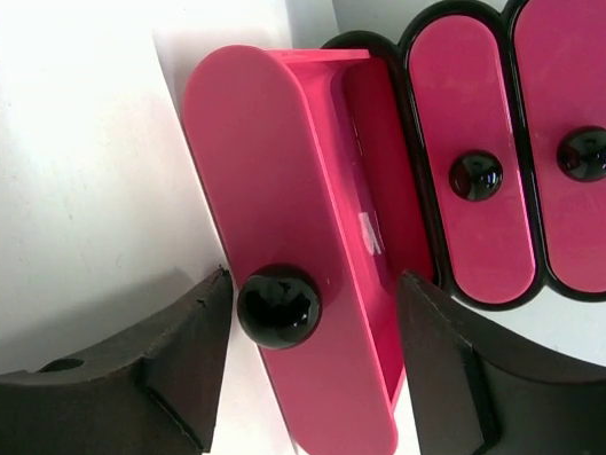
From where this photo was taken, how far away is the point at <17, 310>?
roughly 10.1 cm

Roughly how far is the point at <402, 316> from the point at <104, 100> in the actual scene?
roughly 11.0 cm

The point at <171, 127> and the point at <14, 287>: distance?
roughly 7.8 cm

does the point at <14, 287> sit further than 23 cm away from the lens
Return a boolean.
false

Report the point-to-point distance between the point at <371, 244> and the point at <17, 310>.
roughly 23.7 cm

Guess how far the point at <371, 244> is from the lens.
roughly 31.1 cm

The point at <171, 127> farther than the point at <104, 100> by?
roughly 2.6 cm

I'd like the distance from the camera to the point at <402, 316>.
roughly 13.8 cm

